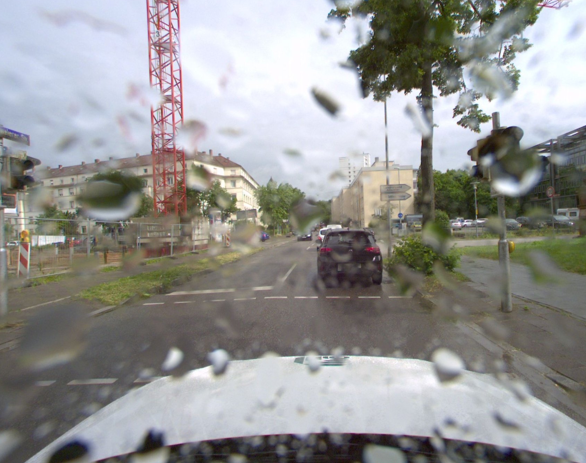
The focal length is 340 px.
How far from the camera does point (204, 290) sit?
365 inches

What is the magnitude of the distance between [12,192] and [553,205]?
269 ft

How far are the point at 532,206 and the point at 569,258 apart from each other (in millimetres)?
77457

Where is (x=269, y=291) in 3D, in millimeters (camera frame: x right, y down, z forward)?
(-561, 1509, 8698)

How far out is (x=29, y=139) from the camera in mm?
6705

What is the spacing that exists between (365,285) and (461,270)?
309 cm

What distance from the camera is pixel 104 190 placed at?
4321 centimetres

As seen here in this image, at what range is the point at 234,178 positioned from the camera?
7836cm

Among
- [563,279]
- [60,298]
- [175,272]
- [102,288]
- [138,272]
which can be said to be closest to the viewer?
[563,279]

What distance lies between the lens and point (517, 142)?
5001mm

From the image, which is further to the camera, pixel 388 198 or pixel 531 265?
pixel 388 198

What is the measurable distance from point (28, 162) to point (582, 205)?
24.4 meters

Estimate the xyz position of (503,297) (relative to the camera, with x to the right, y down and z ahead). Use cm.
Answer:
(349, 108, 535)

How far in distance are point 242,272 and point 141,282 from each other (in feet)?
13.0

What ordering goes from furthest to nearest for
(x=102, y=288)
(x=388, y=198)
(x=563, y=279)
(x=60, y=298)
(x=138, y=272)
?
(x=388, y=198) > (x=138, y=272) > (x=102, y=288) > (x=60, y=298) > (x=563, y=279)

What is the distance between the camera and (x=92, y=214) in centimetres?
4620

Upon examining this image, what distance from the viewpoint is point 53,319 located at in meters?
6.73

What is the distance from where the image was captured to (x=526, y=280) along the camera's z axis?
7.34 metres

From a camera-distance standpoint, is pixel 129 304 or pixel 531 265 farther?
pixel 531 265

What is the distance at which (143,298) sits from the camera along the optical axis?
887 cm

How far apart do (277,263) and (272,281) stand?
211 inches

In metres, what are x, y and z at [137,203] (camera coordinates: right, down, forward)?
(-19.25, -3.53, 43.81)

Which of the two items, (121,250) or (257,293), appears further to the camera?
(121,250)
